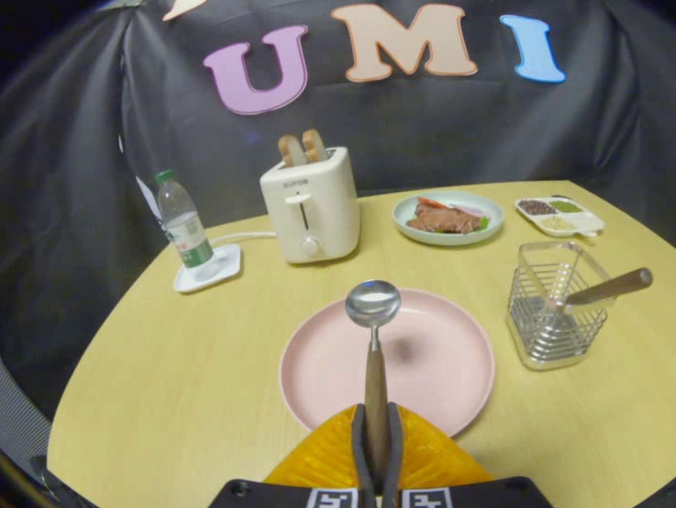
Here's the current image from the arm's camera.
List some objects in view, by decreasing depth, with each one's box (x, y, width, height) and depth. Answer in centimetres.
light blue plate: [393, 191, 111, 55]; 58.2 cm
cooked meat: [406, 202, 76, 31]; 51.0 cm
white divided tray: [515, 196, 89, 41]; 48.5 cm
plastic bottle: [155, 170, 61, 110]; 42.4 cm
white toaster: [260, 147, 100, 117]; 41.7 cm
pink plate: [279, 289, 216, 146]; 29.1 cm
wire utensil basket: [508, 241, 106, 128]; 24.1 cm

